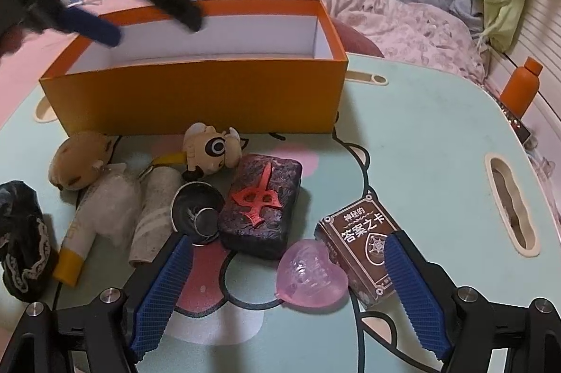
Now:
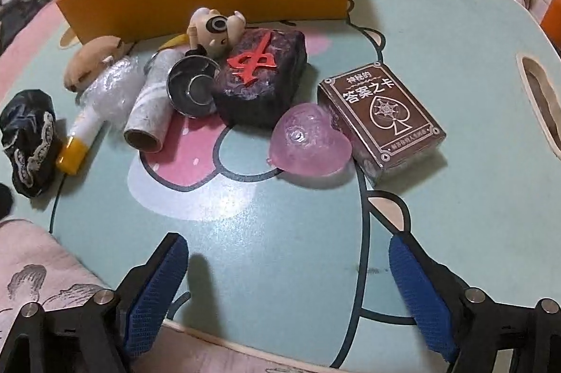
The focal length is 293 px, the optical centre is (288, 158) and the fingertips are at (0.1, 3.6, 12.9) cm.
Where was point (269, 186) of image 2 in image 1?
[275, 314]
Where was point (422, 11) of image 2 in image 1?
[400, 119]
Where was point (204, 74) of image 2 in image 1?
[208, 205]
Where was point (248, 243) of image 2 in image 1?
[260, 364]
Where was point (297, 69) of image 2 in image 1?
[295, 201]
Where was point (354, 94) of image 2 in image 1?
[351, 233]
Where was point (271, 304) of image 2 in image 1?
out of view
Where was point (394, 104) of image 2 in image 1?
[385, 240]
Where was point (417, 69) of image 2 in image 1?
[399, 188]
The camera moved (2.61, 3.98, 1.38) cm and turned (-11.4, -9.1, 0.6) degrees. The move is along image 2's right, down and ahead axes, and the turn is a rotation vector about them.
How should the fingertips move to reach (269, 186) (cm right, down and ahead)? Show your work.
Match in image 1: (275, 314)
Lens distortion: too large to triangulate
Depth ≈ 13.7 cm
Right of the camera = (x - centre x) * depth / focal length = (269 - 288) * 13.7 / 293 = -0.9 cm
Down from the camera = (y - centre y) * depth / focal length = (186 - 158) * 13.7 / 293 = 1.3 cm
Offset = (right, down, depth) - fingertips = (-0.9, 1.3, 13.7) - (0.1, 3.6, 12.9) = (-1.0, -2.3, 0.8) cm
Between the fingers? no
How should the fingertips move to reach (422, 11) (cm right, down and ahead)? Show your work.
Match in image 1: (400, 119)
Lens distortion: too large to triangulate
Depth ≈ 20.4 cm
Right of the camera ≈ 11.2 cm
Down from the camera ≈ -12.3 cm
Offset = (right, down, depth) - fingertips = (11.2, -12.3, 20.4) - (0.1, 3.6, 12.9) = (11.1, -15.9, 7.5) cm
Between the fingers? no
